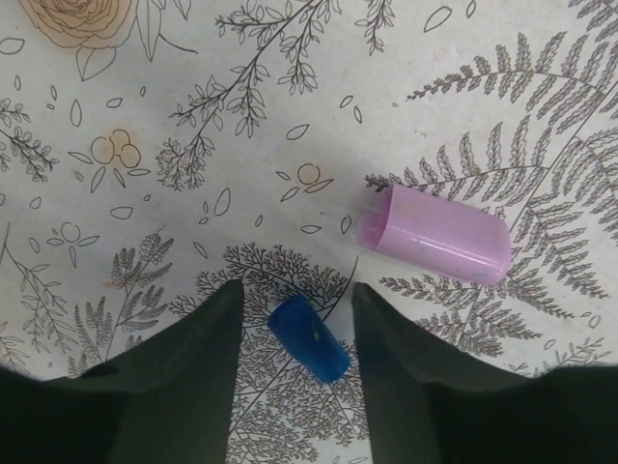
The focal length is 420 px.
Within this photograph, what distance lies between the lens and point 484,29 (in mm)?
118

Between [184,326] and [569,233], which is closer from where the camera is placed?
[184,326]

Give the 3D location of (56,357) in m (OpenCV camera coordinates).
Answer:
(-0.111, 0.055, 0.180)

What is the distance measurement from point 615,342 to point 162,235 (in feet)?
0.55

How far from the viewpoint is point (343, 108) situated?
129 mm

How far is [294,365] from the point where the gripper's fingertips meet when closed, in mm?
39

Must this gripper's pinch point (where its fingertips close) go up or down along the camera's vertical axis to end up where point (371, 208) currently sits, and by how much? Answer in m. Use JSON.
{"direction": "up", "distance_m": 0.028}

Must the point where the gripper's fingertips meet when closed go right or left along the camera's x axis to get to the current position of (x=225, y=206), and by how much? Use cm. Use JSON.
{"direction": "left", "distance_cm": 2.6}

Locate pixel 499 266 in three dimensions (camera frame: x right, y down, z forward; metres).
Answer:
(0.055, 0.010, 0.120)

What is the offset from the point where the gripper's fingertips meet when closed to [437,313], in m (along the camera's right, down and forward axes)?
(0.050, 0.010, 0.003)

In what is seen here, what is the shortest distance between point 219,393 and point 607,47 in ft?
0.46

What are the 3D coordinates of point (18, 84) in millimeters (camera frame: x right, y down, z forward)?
(-97, -49, 138)

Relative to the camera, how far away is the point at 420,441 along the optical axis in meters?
0.07

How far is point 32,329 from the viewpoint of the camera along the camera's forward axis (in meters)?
0.18

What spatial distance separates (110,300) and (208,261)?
0.05 metres

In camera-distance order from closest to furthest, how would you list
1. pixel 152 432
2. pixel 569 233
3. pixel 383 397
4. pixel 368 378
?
pixel 152 432 < pixel 383 397 < pixel 368 378 < pixel 569 233

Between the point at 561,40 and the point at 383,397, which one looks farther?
the point at 561,40

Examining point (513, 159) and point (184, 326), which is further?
point (513, 159)

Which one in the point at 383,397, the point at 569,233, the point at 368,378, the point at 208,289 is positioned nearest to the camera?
the point at 383,397

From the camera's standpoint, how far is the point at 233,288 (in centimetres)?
13.3

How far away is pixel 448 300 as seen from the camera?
0.15 metres

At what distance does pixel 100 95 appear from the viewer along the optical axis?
0.14 m

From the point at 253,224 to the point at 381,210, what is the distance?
4.6 cm

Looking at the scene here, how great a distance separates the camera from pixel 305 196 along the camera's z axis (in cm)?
14.1

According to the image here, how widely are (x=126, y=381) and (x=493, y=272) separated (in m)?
0.10

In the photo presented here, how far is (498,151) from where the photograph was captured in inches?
5.08

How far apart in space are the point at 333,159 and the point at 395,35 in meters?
0.04
